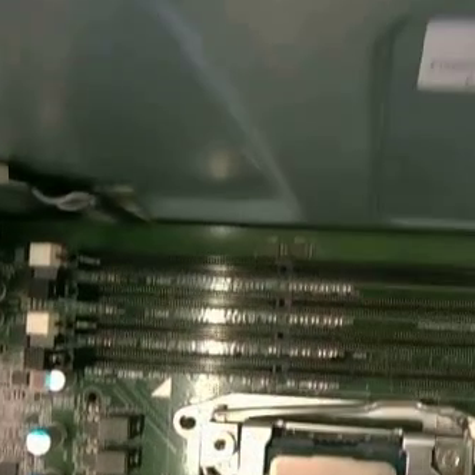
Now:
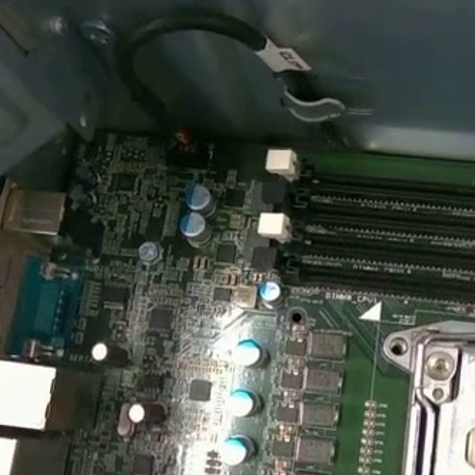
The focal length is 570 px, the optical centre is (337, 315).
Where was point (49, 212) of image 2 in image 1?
out of view
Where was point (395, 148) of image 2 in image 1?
[179, 216]
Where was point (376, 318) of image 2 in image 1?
[167, 394]
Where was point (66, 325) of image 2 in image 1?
out of view
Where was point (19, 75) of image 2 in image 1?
out of view
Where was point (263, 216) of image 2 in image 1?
[30, 316]
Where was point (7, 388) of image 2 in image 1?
out of view
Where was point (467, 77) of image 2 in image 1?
[195, 179]
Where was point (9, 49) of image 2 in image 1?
out of view
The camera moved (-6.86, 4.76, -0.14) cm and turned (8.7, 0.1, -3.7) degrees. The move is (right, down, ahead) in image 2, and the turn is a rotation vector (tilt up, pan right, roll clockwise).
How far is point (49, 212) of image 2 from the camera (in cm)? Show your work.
In image 1: out of view, so can't triangulate
Depth ≈ 15.9 cm
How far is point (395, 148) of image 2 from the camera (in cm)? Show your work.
In image 1: (179, 216)
Lens distortion: small
Without the rotation = (179, 216) rotated by (-8.7, -0.1, 3.7) degrees = (184, 294)
Disparity in x = 184 − 395 = -211 px
Pixels from centre = 184 − 337 = -153 px
Depth = (focal length × move right − pixels from centre × move ahead) ÷ disparity = (570 × (-6.86) − (-153) × (-0.14)) ÷ (-211) = (-3910.2 − 21.42) ÷ (-211) = -3931.62 ÷ (-211) = 18.6 cm
